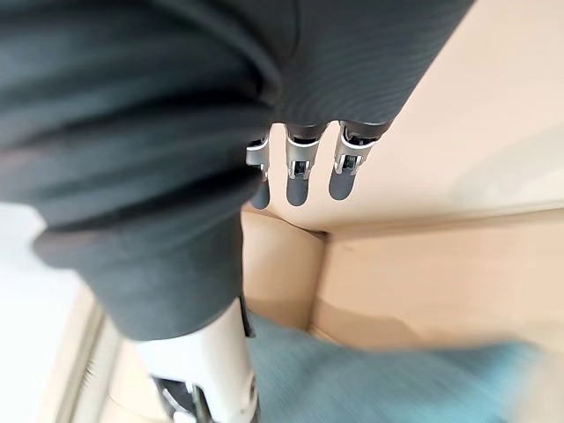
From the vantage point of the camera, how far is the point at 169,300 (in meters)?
0.061

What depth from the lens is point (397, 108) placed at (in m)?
0.083

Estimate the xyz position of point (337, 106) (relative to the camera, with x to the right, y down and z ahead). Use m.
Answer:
(0.017, -0.032, 0.075)

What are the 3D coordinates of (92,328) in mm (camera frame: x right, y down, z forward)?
(-353, 205, 516)

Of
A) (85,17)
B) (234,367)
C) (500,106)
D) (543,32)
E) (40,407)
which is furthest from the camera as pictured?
(40,407)

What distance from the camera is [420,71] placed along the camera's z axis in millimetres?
67

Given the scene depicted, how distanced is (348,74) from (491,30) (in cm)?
16.3

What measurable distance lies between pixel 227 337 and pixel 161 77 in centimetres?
6.3

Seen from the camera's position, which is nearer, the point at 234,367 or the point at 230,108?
the point at 230,108

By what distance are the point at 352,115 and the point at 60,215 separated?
78mm

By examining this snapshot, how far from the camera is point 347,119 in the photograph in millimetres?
84

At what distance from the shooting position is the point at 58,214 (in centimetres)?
4.9

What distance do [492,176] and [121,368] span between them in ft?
2.043

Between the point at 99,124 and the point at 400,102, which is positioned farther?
the point at 400,102

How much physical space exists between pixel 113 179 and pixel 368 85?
0.062 m

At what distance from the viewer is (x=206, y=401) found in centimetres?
7.7

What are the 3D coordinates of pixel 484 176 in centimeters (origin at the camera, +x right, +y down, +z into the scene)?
(19.8, -4.3, 25.5)

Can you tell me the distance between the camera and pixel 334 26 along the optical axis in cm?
4.9

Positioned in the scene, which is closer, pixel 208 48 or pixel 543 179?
pixel 208 48

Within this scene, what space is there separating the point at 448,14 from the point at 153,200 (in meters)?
0.067

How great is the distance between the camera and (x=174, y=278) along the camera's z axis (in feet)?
0.194

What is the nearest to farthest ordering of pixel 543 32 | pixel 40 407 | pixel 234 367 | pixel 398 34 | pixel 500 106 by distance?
pixel 398 34 < pixel 234 367 < pixel 543 32 < pixel 500 106 < pixel 40 407

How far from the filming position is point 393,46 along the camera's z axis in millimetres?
56
